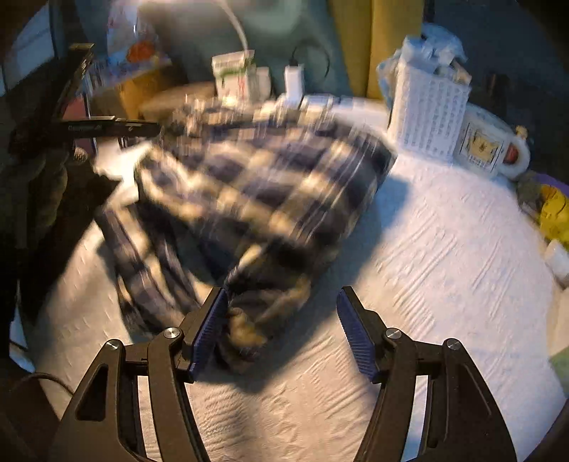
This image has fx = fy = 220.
Depth order question: does the white basket at (430, 109) come after the point at (323, 194) going away from the camera?
(A) No (B) Yes
Answer:
(B)
Hey, which is nearer the camera, the point at (318, 409) or the pants at (256, 192)?
(A) the point at (318, 409) (B) the pants at (256, 192)
Answer:
(A)
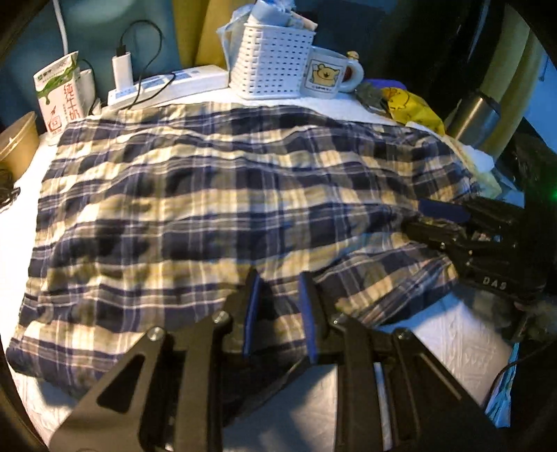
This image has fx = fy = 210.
Depth order question: does the yellow bag at (414, 107) come after the white perforated basket at (272, 58) going away from the camera?
(A) No (B) Yes
Answer:
(B)
Hey, which is nearer the camera, the bear mug at (331, 74) or the point at (309, 194)?
(A) the bear mug at (331, 74) (B) the point at (309, 194)
Answer:
(B)
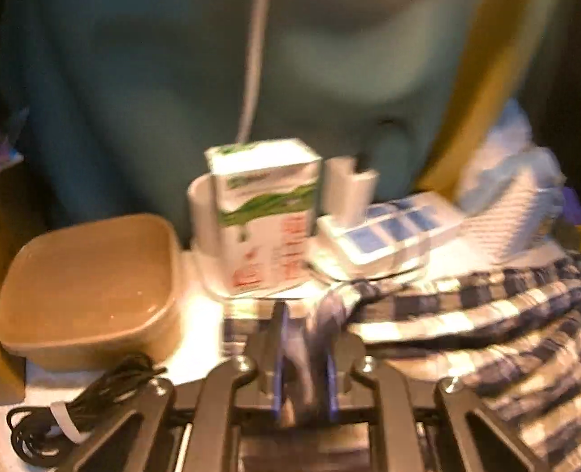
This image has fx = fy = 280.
Depth order question: does the power strip at (388, 231) come after the green-and-white carton at (267, 214) going away from the camera?
(A) Yes (B) No
Answer:
(A)
Hey, which is nearer the camera, the point at (475, 290) or the point at (391, 205)?
(A) the point at (475, 290) (B) the point at (391, 205)
Answer:
(A)
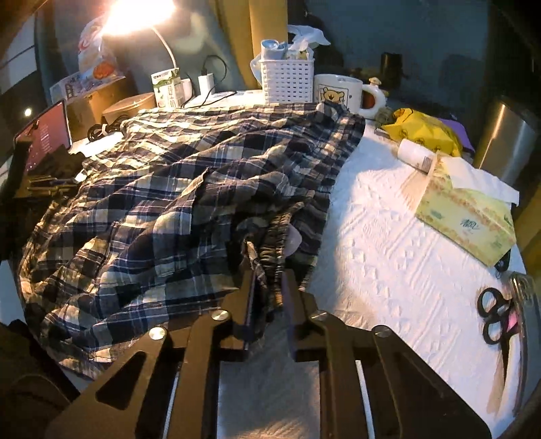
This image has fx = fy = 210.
Depth order question: does the pants at (169, 189) come after the point at (350, 309) going away from the camera?
(A) Yes (B) No
Answer:
(A)
Hey, which is nearer the camera, the table at (389, 243) or the point at (365, 341)?
(A) the table at (389, 243) (B) the point at (365, 341)
Answer:
(B)
